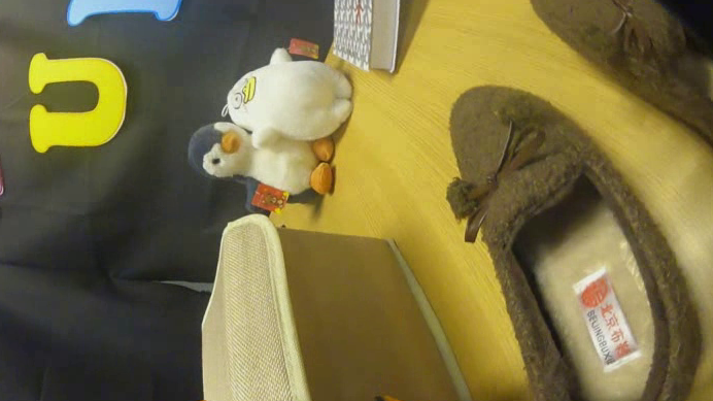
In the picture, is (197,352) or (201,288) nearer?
(197,352)

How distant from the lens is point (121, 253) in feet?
2.839

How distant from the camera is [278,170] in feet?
1.640

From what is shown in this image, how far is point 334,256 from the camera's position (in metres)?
0.272

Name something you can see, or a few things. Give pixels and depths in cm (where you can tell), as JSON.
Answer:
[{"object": "storage box", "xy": [365, 354], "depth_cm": 20.4}, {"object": "wooden table", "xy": [416, 146], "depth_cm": 35.7}, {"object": "cream woven lid", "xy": [257, 373]}]

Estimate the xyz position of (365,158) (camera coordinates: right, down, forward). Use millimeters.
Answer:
(13, -65, 451)

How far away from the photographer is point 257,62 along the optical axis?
2.348ft

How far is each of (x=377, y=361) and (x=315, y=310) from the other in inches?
2.34

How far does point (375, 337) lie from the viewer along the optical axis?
0.223m

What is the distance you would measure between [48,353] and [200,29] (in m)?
1.036

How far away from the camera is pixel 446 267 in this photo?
29.1 centimetres

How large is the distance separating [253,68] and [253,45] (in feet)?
0.219

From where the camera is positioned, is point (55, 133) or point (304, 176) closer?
point (304, 176)

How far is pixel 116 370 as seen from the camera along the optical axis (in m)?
0.611

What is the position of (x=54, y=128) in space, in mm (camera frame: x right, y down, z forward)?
(-757, -286, 614)

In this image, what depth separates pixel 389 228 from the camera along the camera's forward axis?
383 millimetres

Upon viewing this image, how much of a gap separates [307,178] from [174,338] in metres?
0.697

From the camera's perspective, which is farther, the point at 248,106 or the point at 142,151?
the point at 142,151
